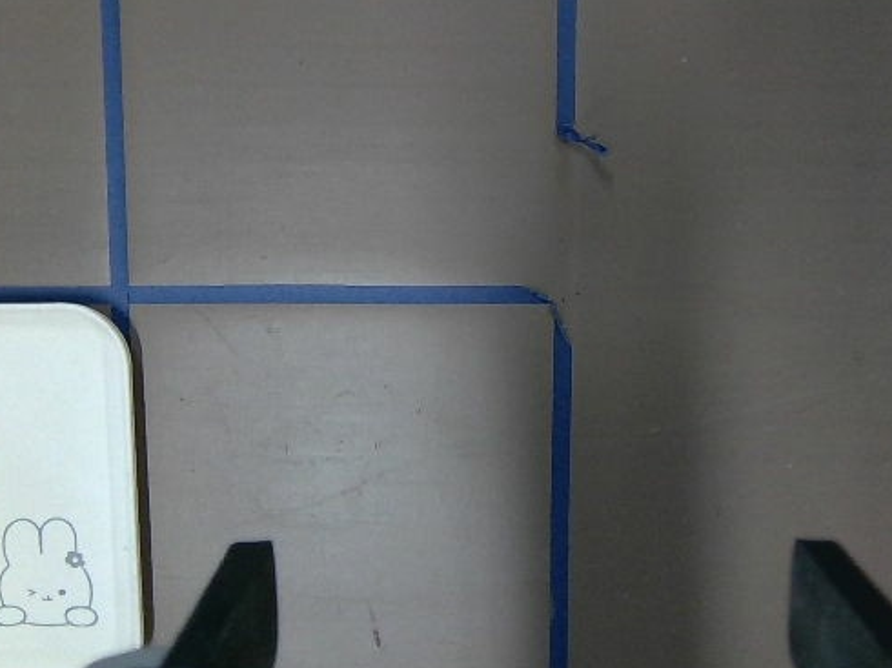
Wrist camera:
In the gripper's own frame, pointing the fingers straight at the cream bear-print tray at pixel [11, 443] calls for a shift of 0.268 m left and 0.078 m down.
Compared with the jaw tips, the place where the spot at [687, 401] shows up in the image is higher.
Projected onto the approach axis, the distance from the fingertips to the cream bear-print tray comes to 0.297 m.
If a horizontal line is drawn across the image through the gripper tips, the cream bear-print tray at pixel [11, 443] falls above it.
